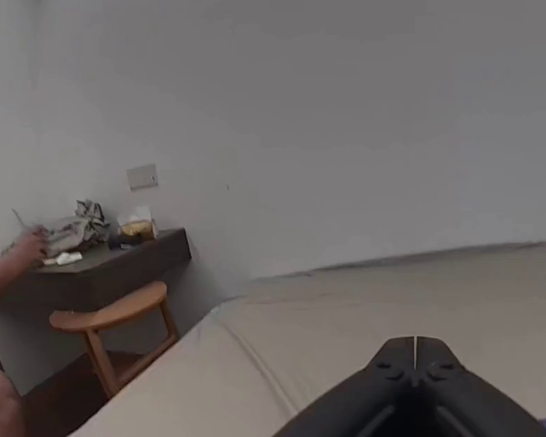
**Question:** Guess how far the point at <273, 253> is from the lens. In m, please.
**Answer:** It's 1.62 m away.

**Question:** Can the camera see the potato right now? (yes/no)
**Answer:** No

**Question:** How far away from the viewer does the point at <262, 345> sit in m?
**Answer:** It's 1.04 m away.

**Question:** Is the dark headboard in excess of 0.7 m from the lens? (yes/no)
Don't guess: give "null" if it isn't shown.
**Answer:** null

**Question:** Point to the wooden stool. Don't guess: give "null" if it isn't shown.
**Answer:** <114, 324>

